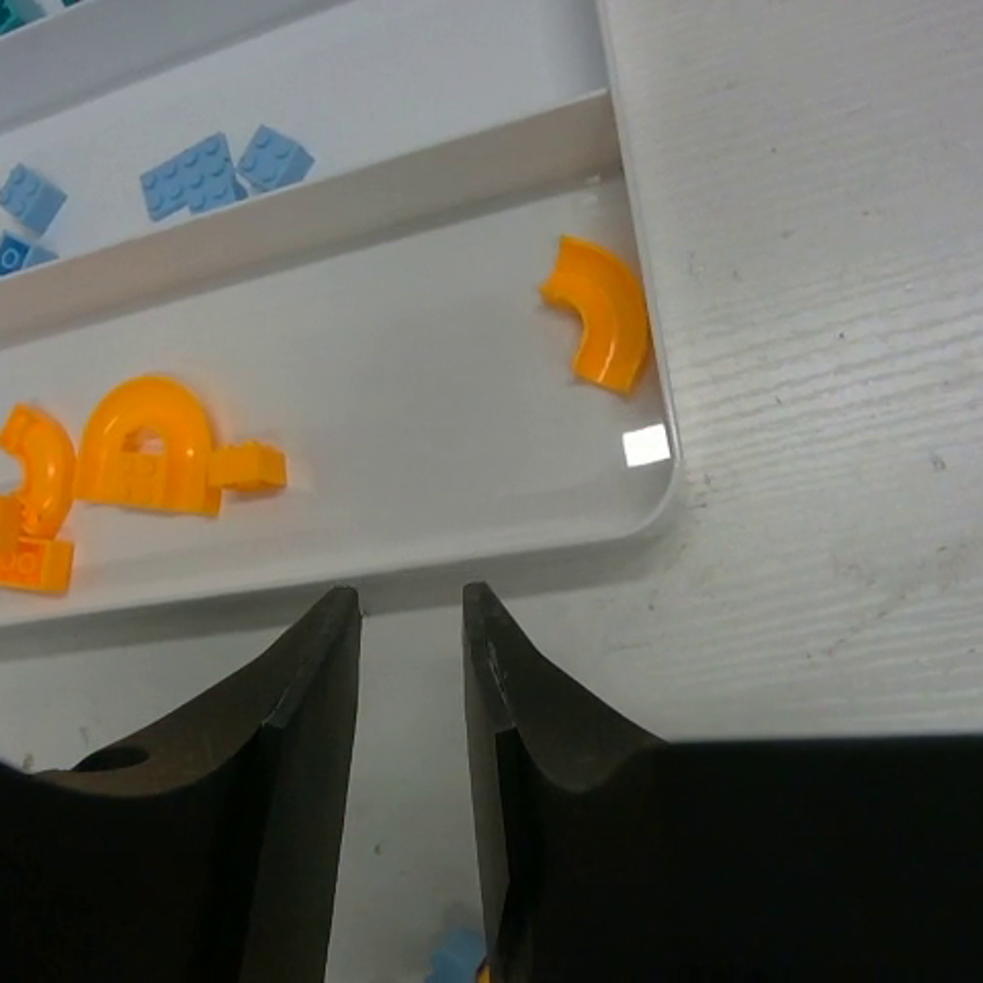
Input: If the orange arch at column 121, row 472 rolls and bumps the curved orange lego at column 590, row 281, does the curved orange lego at column 590, row 281 get pushed right or left as the camera sees it?
Output: Right.
Input: Knock the orange arch at column 121, row 472 into the curved orange lego at column 590, row 281: which way does the curved orange lego at column 590, row 281 go on camera, right or left?
Output: Right.
Input: If the photo were rotated 90 degrees clockwise, which would be further right: the orange arch at column 121, row 472 or the small light blue lego at column 27, row 195?
Output: The small light blue lego.
